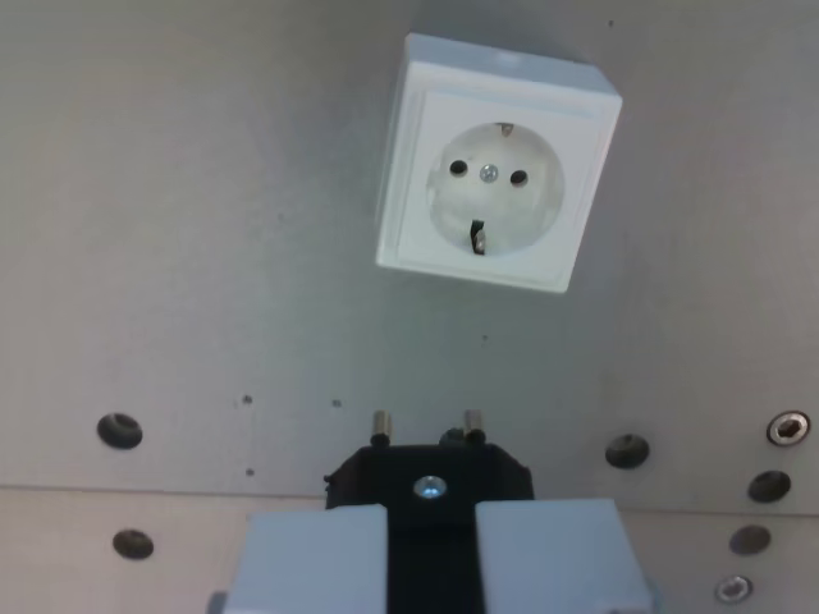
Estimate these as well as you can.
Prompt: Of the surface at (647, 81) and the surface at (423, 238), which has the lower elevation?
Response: Of the surface at (647, 81) and the surface at (423, 238), the surface at (647, 81) is lower.

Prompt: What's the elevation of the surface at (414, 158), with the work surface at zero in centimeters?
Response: Relative to the work surface, the height of the surface at (414, 158) is 5.2 centimetres.

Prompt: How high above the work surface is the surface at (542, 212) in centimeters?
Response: Relative to the work surface, the height of the surface at (542, 212) is 4.4 centimetres.

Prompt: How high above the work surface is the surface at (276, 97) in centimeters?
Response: Relative to the work surface, the height of the surface at (276, 97) is 0.0 centimetres.

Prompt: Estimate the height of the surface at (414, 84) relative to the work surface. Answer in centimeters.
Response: The surface at (414, 84) is 5.0 centimetres above the work surface.

